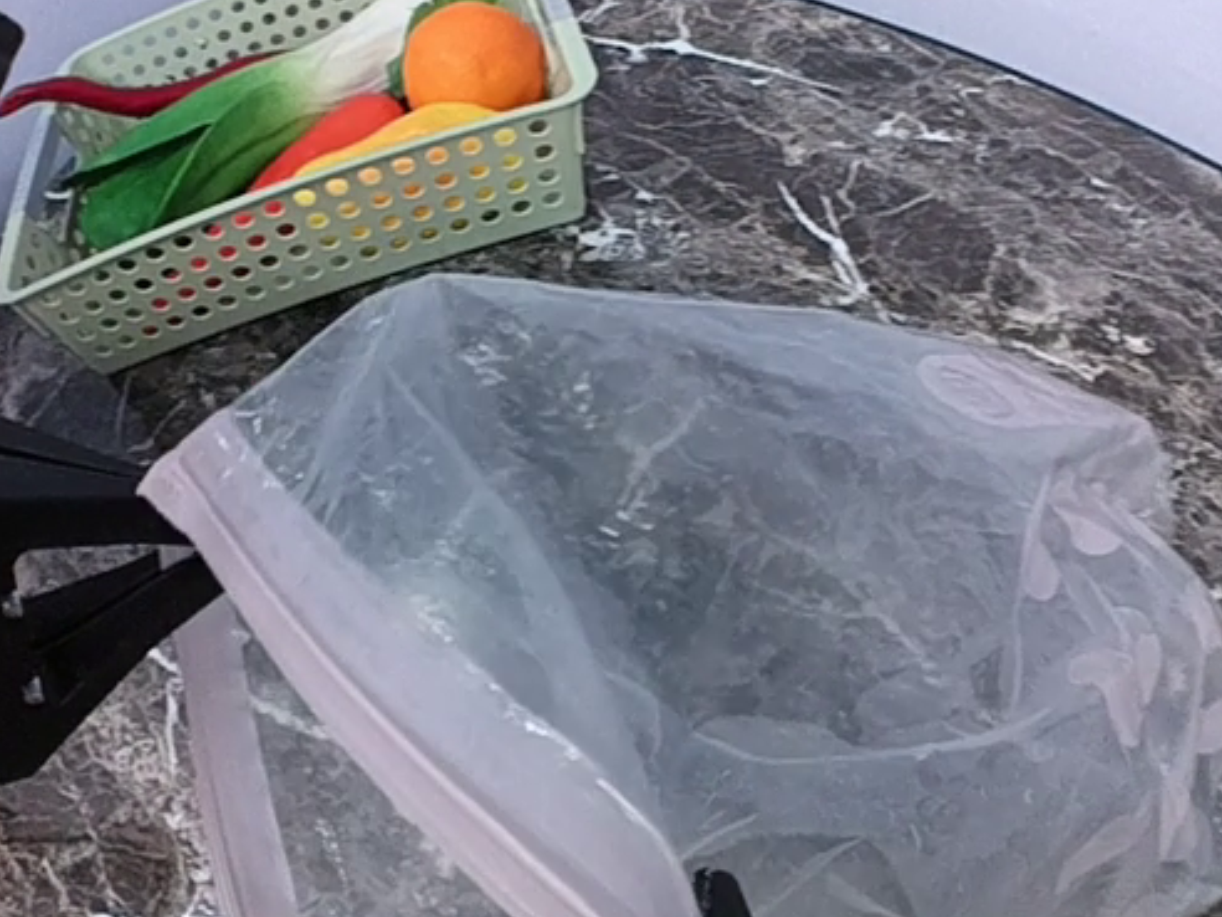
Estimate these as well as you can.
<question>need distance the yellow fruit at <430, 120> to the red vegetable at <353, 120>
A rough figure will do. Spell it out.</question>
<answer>sixty-four millimetres</answer>
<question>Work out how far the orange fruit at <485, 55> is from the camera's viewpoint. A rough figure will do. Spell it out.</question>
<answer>three hundred sixty-eight millimetres</answer>
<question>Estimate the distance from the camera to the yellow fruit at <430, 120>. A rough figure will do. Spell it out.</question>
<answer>three hundred fifty-one millimetres</answer>
